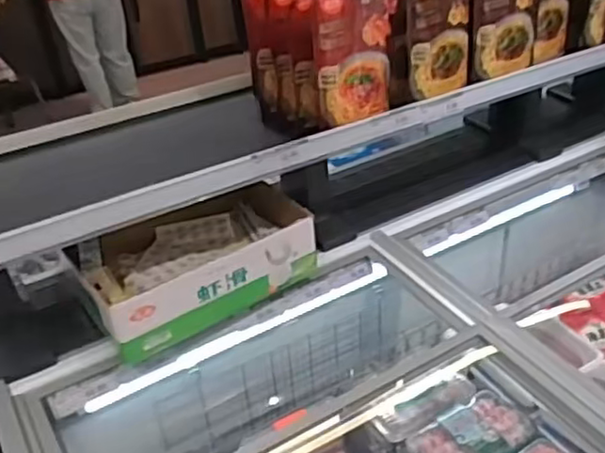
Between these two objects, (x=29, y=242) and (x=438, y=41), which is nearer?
(x=29, y=242)

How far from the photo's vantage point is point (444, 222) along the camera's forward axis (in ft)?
4.523

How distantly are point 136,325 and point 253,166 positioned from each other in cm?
30.5

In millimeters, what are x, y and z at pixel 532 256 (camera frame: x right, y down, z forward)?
(553, 71, 1583)

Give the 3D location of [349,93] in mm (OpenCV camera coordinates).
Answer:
(79, -222, 1124)

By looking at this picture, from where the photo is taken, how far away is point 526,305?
110.8 cm

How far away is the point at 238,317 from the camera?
3.880 ft

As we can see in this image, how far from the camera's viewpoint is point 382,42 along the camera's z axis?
1134mm

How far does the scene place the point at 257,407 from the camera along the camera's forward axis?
1283mm

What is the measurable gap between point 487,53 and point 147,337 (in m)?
0.788

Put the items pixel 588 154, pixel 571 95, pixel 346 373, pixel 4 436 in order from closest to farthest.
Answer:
pixel 4 436 → pixel 346 373 → pixel 588 154 → pixel 571 95

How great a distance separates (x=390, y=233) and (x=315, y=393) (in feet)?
1.177

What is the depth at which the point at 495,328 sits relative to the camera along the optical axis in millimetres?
1114

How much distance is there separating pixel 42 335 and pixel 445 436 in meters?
0.755

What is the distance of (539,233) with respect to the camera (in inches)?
62.08

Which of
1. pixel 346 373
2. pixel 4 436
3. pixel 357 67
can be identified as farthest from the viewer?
pixel 346 373

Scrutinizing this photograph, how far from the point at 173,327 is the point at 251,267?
15.9cm

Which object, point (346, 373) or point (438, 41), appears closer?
point (438, 41)

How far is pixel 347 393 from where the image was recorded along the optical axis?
53.04 inches

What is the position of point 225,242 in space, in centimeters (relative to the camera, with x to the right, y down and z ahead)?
(-14.0, 2.9, 124.1)

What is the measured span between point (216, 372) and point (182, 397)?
0.240 ft

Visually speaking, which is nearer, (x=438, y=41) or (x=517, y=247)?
(x=438, y=41)

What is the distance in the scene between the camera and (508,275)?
1.556 metres
